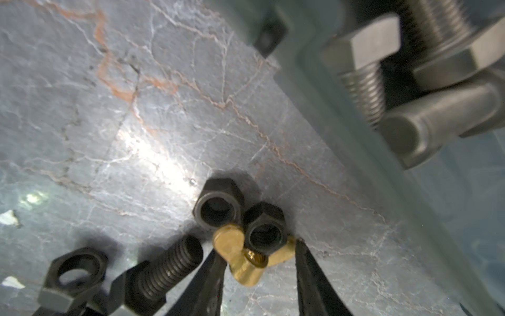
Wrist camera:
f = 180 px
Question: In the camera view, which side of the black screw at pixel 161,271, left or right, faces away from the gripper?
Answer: left

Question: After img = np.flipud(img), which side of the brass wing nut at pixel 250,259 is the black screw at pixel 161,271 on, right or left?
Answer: left

